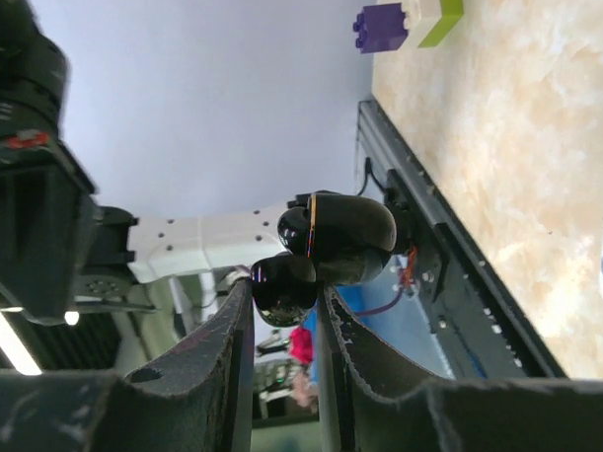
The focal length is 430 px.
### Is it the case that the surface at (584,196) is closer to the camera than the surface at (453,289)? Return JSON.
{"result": true}

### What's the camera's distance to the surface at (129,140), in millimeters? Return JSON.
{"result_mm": 750}

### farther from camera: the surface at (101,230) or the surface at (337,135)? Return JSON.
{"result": "surface at (337,135)"}

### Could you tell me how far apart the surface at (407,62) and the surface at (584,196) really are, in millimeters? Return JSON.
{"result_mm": 324}

